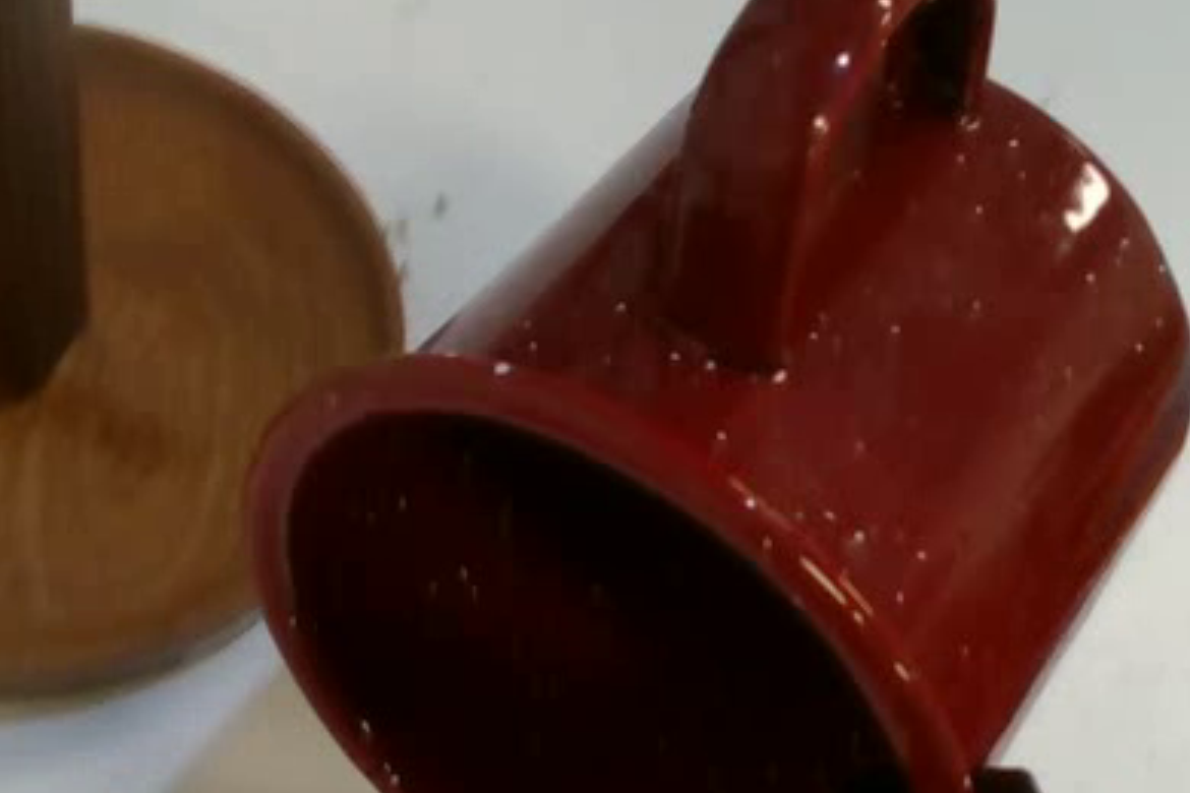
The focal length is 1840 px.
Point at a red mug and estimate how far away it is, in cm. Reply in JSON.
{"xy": [727, 523], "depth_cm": 16.1}
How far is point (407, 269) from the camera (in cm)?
38.6
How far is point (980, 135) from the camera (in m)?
0.195
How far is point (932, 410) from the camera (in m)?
0.176
